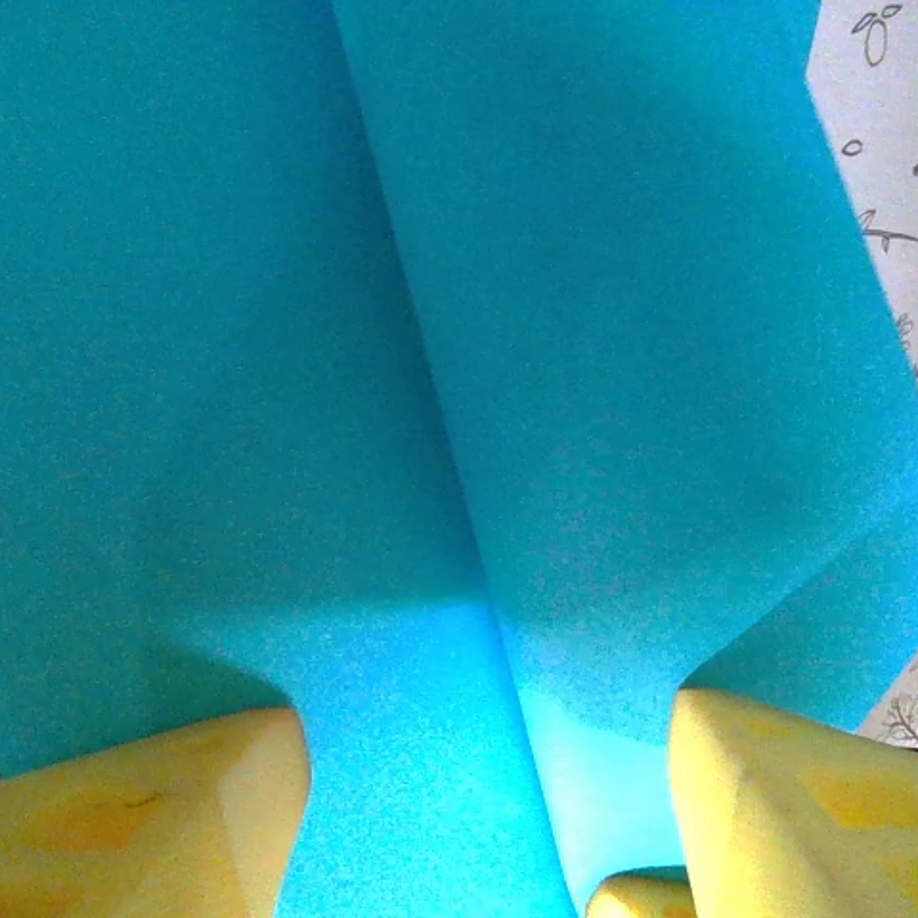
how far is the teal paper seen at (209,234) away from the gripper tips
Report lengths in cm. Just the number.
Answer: 6.6
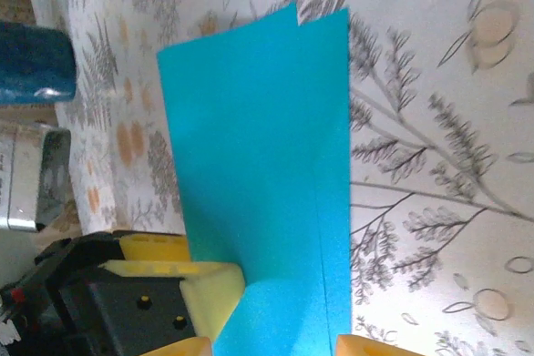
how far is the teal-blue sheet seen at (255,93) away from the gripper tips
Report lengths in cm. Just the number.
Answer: 10.6
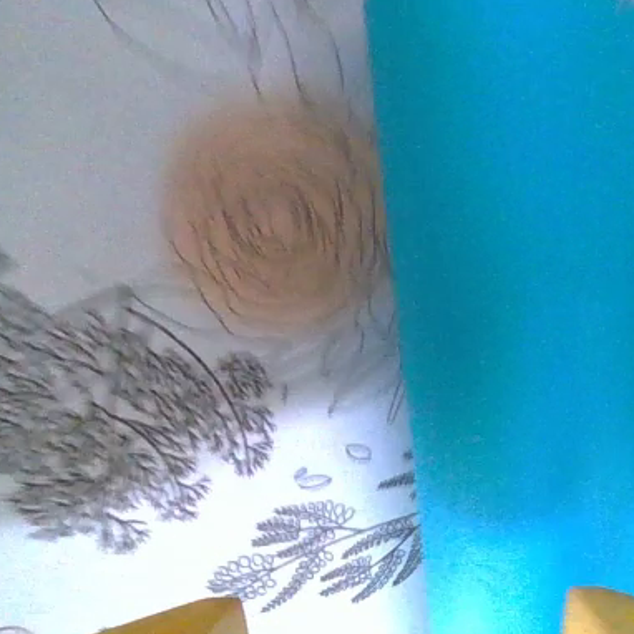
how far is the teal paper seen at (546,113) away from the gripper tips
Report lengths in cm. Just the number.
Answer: 9.5
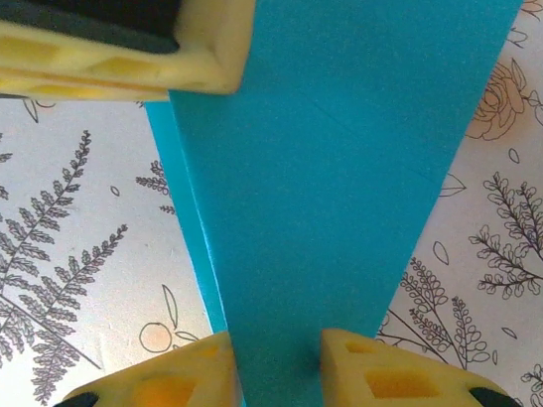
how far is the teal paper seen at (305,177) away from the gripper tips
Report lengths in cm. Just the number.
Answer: 4.2
